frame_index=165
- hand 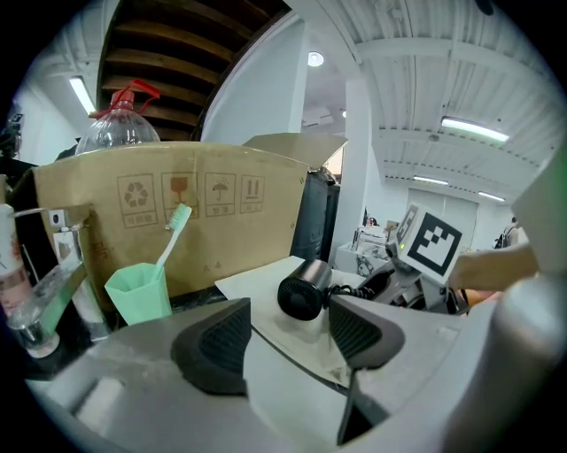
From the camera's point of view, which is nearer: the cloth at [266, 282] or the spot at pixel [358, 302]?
spot at pixel [358, 302]
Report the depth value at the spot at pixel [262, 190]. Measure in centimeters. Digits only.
25.2
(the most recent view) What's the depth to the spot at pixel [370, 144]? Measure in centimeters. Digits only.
106.8
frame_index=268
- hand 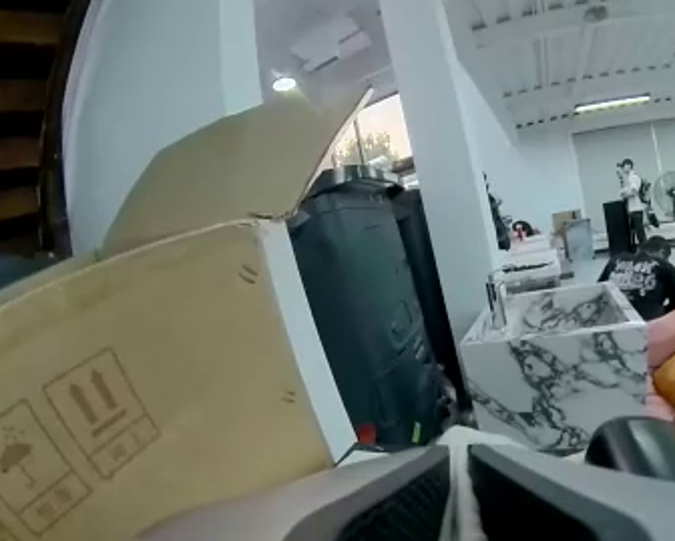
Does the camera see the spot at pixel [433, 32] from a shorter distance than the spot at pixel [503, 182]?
Yep.
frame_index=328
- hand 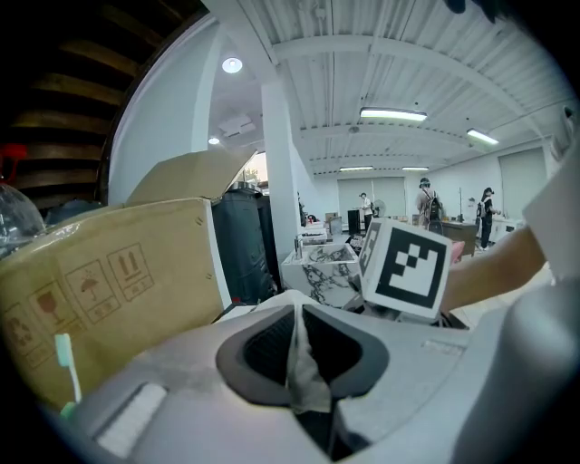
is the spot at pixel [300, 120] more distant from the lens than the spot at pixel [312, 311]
Yep.
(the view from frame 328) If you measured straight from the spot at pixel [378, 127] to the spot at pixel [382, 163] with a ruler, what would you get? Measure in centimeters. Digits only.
186.1
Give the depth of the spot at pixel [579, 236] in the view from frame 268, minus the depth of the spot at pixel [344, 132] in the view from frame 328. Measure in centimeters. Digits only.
119.7
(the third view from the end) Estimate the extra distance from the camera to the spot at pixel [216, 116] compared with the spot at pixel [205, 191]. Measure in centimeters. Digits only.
98.8
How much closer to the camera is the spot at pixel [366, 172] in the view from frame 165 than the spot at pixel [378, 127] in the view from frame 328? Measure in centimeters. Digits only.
92.8
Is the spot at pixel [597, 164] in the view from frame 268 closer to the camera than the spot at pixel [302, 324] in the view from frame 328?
Nope.
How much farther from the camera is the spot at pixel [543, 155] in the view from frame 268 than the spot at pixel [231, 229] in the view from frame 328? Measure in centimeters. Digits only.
302.9
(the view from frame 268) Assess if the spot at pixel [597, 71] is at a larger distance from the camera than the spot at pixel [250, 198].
Yep.
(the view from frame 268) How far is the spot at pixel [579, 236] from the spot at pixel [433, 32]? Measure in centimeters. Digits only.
391.9
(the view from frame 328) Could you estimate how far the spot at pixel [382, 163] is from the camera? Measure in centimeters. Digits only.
347.3
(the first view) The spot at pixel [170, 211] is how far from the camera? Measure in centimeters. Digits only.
15.2
